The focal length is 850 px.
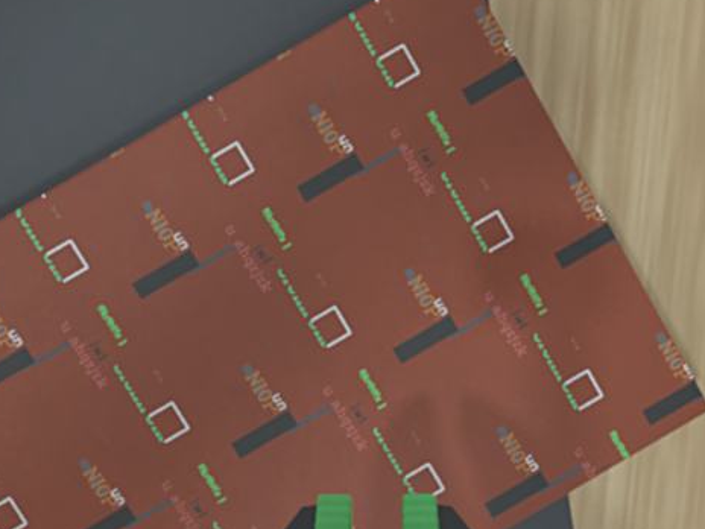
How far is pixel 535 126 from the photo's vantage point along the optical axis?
232mm

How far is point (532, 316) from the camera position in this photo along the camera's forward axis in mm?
238

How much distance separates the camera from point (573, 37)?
24.3 centimetres

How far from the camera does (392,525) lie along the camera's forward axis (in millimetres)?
243

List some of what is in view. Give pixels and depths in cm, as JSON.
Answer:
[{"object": "book", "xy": [274, 332], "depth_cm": 23.6}]

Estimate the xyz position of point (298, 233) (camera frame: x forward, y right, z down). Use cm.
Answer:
(23.4, -1.5, -0.9)

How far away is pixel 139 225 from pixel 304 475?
0.272ft

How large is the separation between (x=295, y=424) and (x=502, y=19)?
0.423ft

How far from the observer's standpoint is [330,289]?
23.6 cm

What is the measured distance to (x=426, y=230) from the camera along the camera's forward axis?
23.5 cm

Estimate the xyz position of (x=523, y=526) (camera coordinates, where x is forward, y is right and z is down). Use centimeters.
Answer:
(25.8, 5.1, 7.9)

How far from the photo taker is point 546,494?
0.244 meters

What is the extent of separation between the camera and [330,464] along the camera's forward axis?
24.1 cm
